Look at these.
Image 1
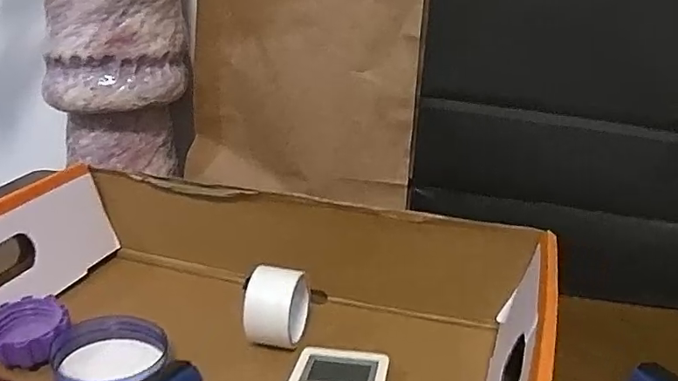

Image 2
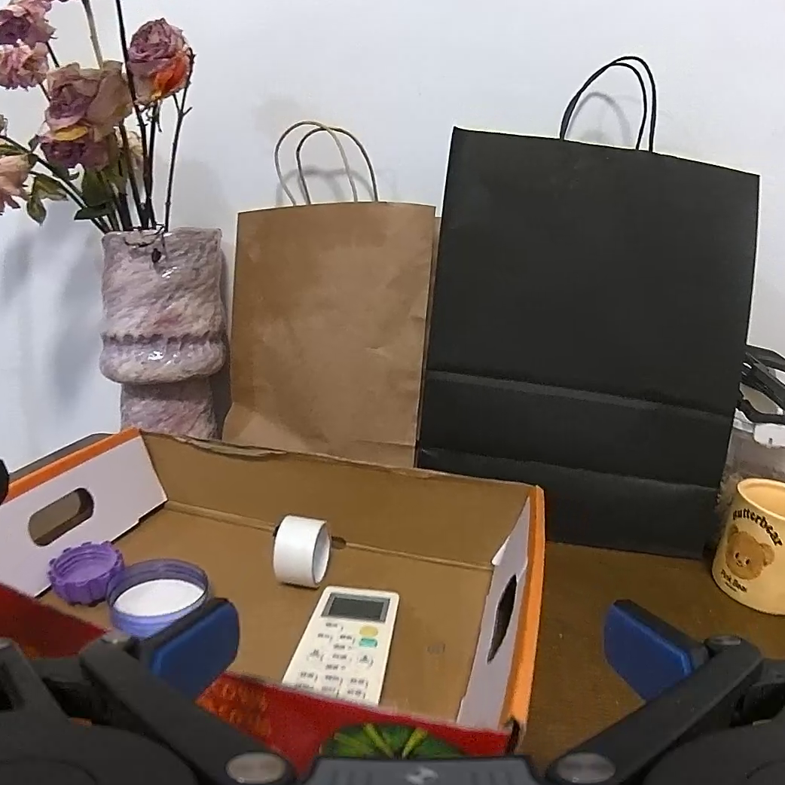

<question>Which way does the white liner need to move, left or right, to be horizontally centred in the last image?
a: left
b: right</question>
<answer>b</answer>
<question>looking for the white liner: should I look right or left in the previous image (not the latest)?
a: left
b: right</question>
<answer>a</answer>
